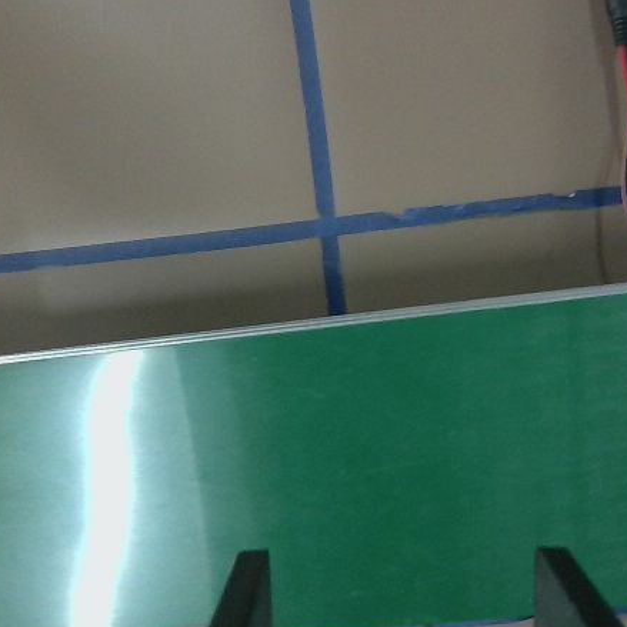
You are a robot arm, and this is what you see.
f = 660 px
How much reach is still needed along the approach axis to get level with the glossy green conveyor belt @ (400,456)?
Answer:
14.3 centimetres
